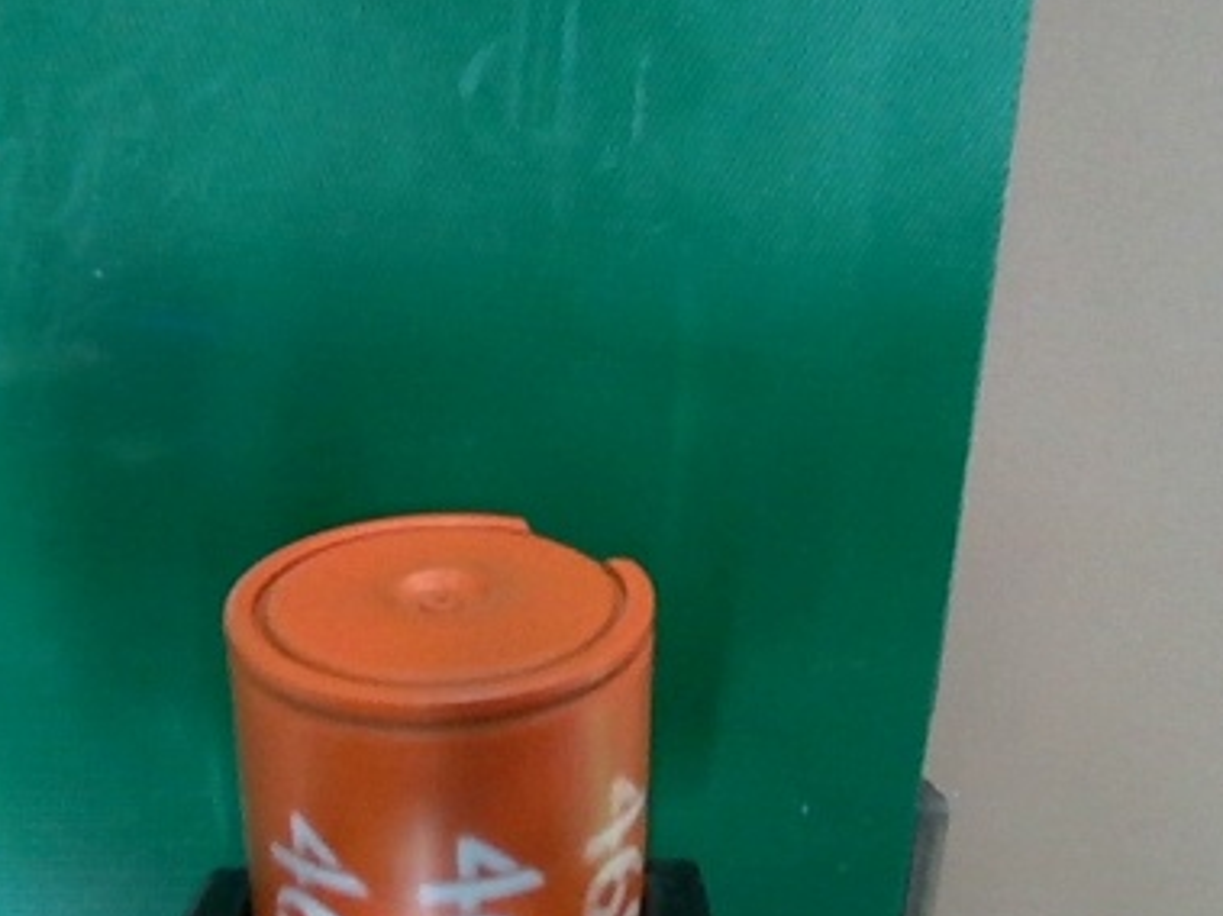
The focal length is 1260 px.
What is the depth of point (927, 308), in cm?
16.9
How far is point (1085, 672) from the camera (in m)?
0.263
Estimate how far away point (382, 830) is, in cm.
11.4
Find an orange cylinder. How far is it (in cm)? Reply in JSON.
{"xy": [440, 672], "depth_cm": 11.4}
